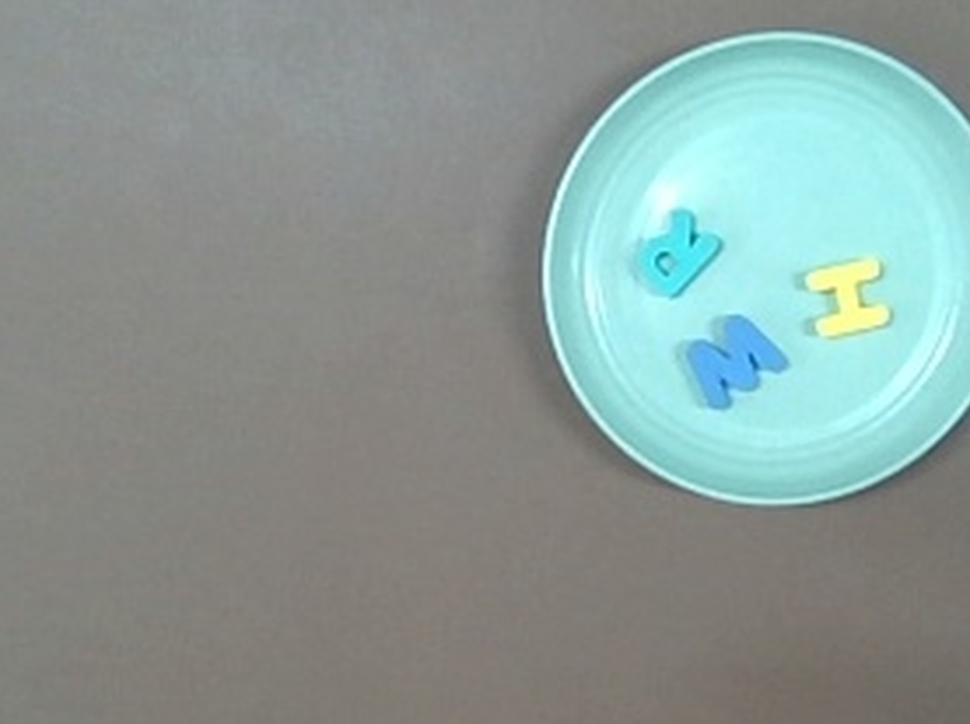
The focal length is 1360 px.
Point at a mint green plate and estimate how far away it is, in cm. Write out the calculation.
Position in the image: (807, 152)
Opposite edges: (779, 33), (779, 501)
Span in pixels = 501 - 33 = 468 px
Physical span: about 19.9 cm
Depth = focal length * physical span / span in pixels = 1360 * 19.9 / 468 = 57.8 cm
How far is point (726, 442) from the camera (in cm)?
60.8
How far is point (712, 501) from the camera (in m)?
0.624
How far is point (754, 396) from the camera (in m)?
0.607
